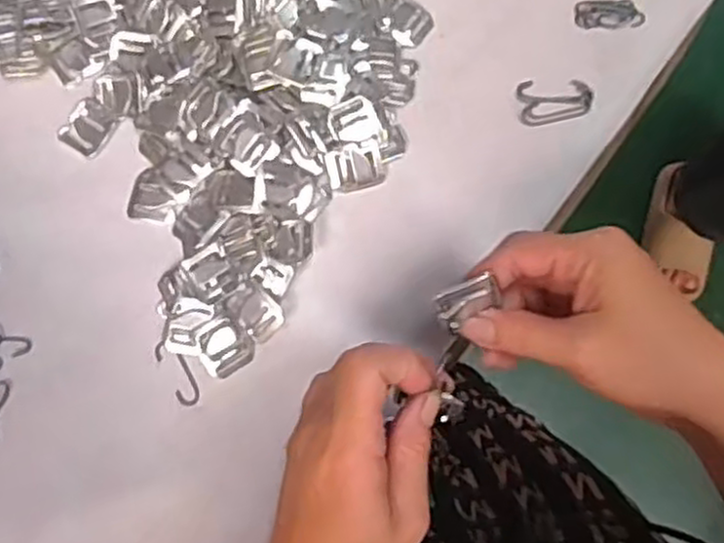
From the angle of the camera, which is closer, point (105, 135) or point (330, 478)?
point (330, 478)

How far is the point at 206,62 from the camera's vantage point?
1.571ft

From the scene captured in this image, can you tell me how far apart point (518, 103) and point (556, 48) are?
0.050 metres

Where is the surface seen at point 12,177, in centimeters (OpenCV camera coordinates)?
(-22.8, -6.1, 48.0)

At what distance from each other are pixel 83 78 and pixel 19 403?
215mm

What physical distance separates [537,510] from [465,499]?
6.7cm

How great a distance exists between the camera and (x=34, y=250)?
46.7cm

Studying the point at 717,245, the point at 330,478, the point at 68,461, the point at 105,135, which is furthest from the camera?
the point at 717,245

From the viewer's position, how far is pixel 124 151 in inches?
18.97

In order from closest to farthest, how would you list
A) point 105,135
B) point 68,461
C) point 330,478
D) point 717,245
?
point 330,478, point 68,461, point 105,135, point 717,245

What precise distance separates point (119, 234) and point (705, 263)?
107.0 cm

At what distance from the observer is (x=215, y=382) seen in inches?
17.80

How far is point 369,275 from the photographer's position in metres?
0.472

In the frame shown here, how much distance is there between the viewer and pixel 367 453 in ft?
1.014

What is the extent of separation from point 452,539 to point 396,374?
269 mm

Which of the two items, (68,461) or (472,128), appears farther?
(472,128)

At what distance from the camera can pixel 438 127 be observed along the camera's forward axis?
0.495m

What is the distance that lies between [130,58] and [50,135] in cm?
7.3

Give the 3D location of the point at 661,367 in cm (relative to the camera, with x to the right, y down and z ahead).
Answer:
(11.8, 3.8, 30.5)

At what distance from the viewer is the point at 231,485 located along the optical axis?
0.443 m

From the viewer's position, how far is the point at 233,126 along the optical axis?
1.534 feet

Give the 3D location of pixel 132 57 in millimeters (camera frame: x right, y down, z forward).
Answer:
(-152, -141, 488)
